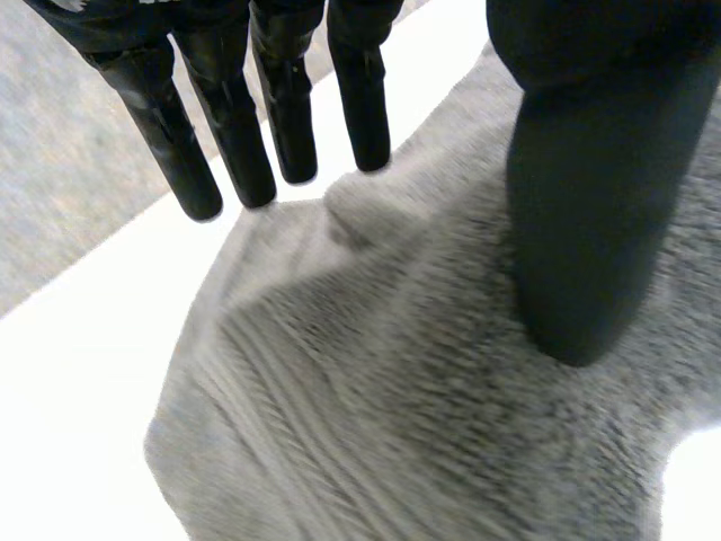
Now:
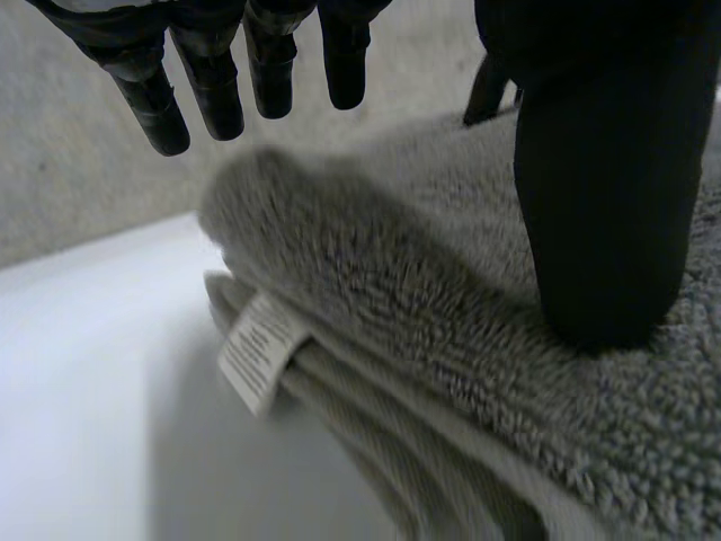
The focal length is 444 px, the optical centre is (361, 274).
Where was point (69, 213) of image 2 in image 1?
[135, 176]
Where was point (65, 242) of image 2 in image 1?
[142, 204]
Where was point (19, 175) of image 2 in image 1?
[84, 154]
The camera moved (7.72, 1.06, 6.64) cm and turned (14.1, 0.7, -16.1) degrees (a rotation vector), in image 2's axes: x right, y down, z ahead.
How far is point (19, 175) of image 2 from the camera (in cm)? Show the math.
Same point in image 1: (84, 154)
Lens distortion: small
With the camera's turn undone = (84, 154) rotated by (-14.1, -0.7, 16.1) degrees = (119, 196)
Parallax in x = 119 − 19 = 100 px
Pixels from centre = 119 − 361 = -242 px
Depth = (focal length × move right − pixels from centre × move ahead) / parallax = (444 × 7.72 − (-242) × 6.64) / 100 = (3427.68 − (-1606.88)) / 100 = 5034.56 / 100 = 50.3 cm
